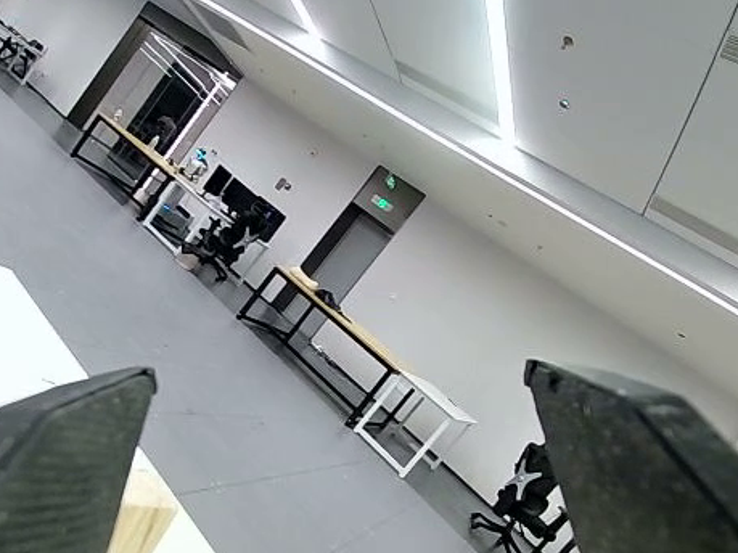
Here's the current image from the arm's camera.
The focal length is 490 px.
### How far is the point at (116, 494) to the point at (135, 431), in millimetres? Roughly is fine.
12 millimeters.

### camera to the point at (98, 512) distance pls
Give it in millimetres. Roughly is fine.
74 millimeters.

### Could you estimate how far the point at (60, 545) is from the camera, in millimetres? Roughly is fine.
64 millimeters.

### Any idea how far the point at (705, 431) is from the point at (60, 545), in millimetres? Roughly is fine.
88 millimeters.

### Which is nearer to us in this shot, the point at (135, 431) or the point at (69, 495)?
The point at (69, 495).

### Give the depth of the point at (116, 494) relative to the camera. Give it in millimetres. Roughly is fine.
82 millimeters.

